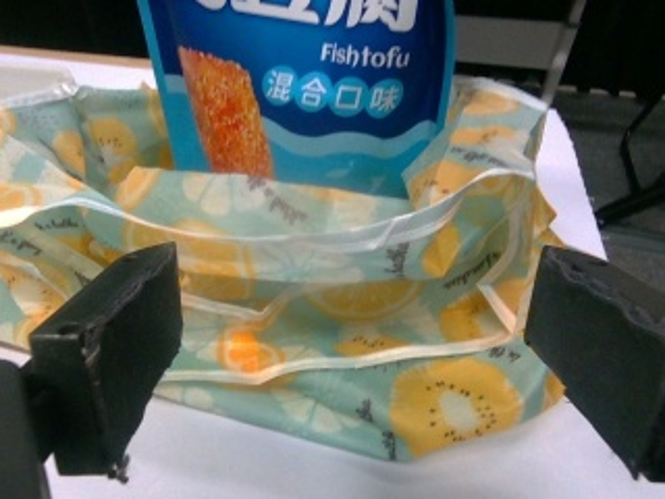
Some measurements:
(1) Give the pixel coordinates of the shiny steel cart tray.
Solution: The camera can't see the shiny steel cart tray from here.
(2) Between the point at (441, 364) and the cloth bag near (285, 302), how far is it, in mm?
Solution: Straight-line distance, the cloth bag near (285, 302) to the point at (441, 364): 66 mm.
